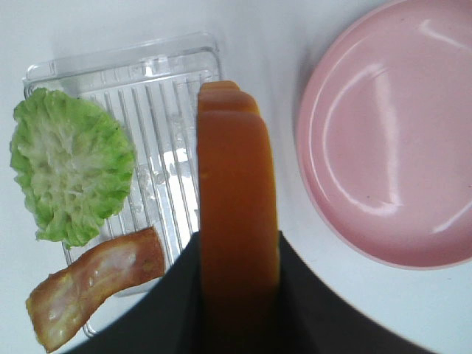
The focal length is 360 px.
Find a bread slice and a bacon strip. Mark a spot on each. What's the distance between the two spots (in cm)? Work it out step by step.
Bread slice: at (235, 177), depth ≈ 8.0 cm
Bacon strip: at (91, 284), depth ≈ 27.9 cm
Gap across the image ≈ 14.1 cm
Depth gap = 27.9 - 8.0 = 19.9 cm
Straight-line distance = √(gap across the image² + depth gap²) = √(14.1² + 19.9²) = 24.4 cm
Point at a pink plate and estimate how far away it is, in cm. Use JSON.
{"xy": [383, 147], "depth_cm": 30.5}
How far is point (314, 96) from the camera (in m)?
0.289
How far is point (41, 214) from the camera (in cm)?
22.9
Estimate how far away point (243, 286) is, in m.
0.079
